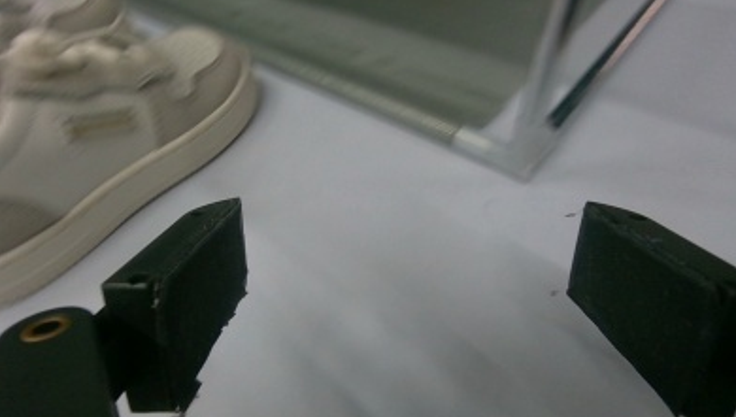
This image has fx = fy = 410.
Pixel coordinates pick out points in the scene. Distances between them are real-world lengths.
(1) I want to know how far pixel [682, 272] is from pixel [399, 10].
Solution: approx 26.2 cm
(2) Between pixel [425, 74] and pixel [655, 216], which is nearer the lens?
Solution: Closer: pixel [655, 216]
(3) I'd like the distance from the camera to pixel [399, 10].
Solution: 28.1 cm, roughly.
(4) Say whether pixel [489, 78] sits closer to the lens than pixel [682, 272] does. (Y/N)
Solution: N
(5) Depth to pixel [718, 93], please.
Solution: I'd say 19.9 cm.
(6) More than 20 cm between the camera and pixel [372, 370]? (Y/N)
Solution: N
